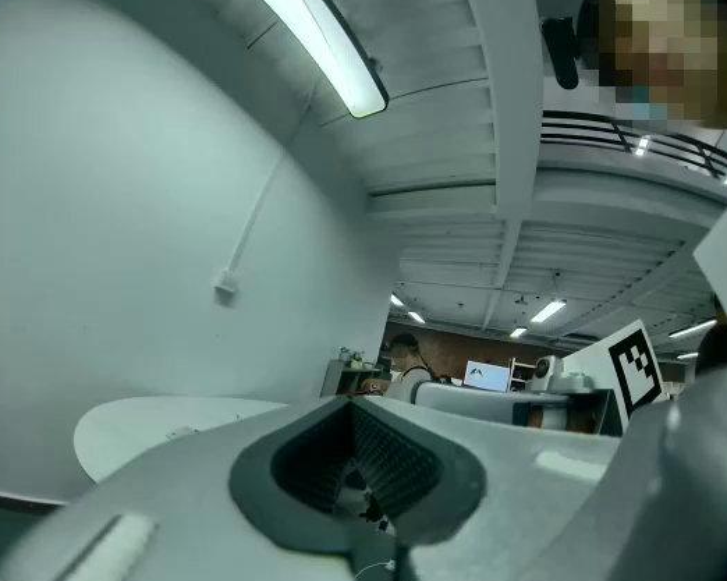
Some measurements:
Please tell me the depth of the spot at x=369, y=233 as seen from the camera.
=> Roughly 1.941 m.
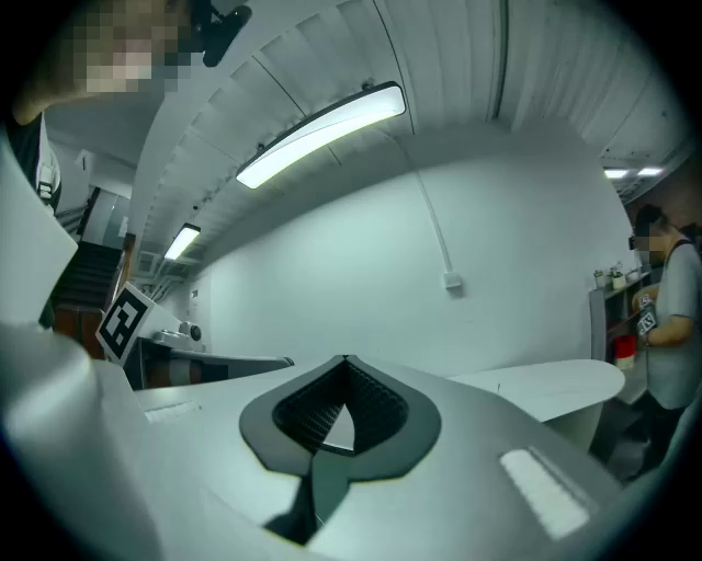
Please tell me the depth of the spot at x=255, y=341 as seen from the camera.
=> Roughly 1.544 m.
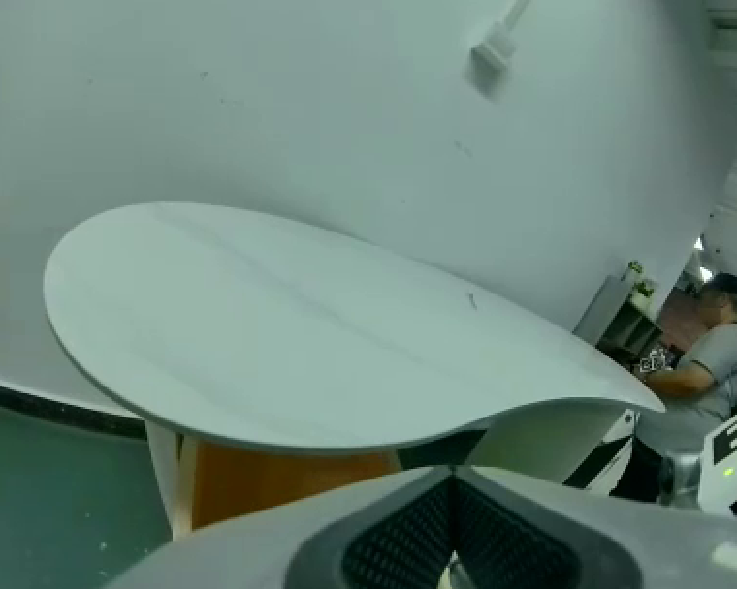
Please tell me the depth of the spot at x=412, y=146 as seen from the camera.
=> Roughly 0.650 m.
